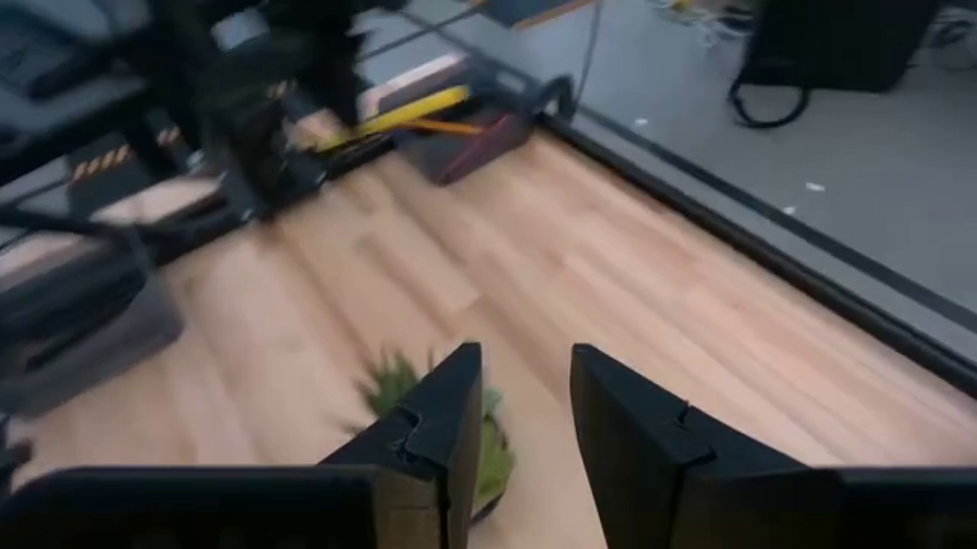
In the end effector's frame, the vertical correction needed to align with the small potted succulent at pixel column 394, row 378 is 0.152 m down.
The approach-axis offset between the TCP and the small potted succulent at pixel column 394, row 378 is 0.236 m.
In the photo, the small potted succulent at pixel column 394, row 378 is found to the left of the gripper.
